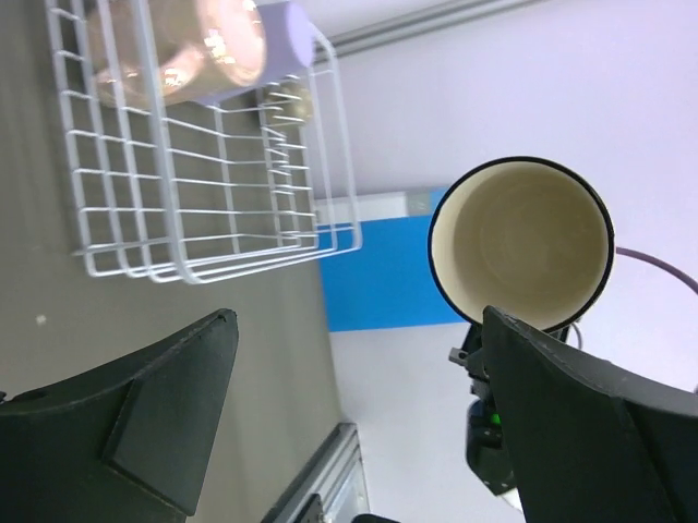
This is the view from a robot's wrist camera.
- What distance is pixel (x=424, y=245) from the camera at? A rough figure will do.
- about 751 mm
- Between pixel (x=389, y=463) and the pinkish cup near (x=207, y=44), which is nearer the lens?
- the pinkish cup near (x=207, y=44)
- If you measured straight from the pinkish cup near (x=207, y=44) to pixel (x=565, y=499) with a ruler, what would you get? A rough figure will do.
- about 341 mm
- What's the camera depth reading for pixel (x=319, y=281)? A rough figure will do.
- about 776 mm
